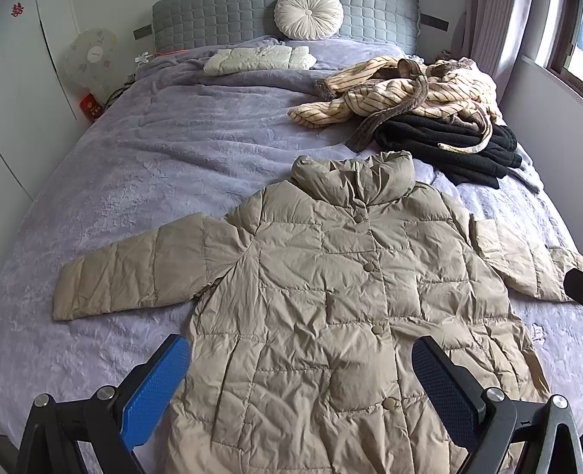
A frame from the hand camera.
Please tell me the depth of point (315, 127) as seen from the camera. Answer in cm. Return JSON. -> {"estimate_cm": 69.5}
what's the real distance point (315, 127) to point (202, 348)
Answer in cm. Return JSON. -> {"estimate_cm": 61.6}
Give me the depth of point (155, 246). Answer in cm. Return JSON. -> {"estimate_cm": 43.7}
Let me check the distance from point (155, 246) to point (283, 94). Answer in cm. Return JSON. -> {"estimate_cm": 72.3}
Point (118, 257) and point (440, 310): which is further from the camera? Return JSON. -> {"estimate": "point (118, 257)"}
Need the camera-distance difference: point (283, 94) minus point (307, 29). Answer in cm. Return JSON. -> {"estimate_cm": -26.0}
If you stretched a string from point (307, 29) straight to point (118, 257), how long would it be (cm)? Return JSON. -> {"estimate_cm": 142.6}
